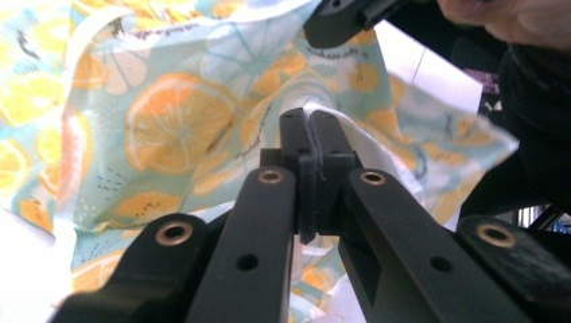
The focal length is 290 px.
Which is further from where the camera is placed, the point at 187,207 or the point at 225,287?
the point at 187,207

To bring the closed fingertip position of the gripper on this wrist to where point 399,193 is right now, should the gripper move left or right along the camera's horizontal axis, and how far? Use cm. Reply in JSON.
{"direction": "right", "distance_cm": 2.4}

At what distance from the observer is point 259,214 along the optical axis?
0.213ft

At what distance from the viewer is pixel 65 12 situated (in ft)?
0.85

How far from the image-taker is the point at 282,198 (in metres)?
0.07

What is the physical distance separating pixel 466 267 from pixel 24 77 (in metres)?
0.30

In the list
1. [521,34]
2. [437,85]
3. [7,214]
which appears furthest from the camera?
[437,85]

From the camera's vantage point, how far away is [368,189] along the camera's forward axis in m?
0.07

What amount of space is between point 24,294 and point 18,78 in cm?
15.7

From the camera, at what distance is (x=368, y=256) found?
2.97 inches

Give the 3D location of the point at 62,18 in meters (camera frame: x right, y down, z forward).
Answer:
(-0.197, -0.127, 0.257)

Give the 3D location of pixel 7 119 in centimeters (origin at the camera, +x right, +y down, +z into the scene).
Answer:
(-20.1, -3.1, 21.0)

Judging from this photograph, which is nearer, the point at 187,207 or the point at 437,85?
the point at 187,207

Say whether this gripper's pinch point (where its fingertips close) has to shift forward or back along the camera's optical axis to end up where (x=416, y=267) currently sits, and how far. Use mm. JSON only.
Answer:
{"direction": "back", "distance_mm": 60}

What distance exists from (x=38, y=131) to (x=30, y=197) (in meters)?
0.05

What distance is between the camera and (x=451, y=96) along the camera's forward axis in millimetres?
410

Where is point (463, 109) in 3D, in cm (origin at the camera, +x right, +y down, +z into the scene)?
(24.9, -7.3, 40.5)

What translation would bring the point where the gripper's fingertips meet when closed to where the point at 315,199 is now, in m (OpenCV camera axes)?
(0.004, 0.015, -0.025)

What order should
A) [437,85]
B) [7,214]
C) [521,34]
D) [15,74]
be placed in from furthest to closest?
[437,85]
[15,74]
[7,214]
[521,34]

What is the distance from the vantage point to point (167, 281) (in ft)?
0.15

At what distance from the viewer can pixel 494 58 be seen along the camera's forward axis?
90.1 centimetres

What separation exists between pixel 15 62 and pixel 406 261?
0.31 m

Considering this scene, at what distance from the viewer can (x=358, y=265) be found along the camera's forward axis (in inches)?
2.98

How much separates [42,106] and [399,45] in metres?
0.42

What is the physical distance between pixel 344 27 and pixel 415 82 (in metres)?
0.32

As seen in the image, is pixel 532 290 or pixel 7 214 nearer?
pixel 532 290

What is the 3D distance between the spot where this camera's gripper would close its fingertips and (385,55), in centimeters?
35.4
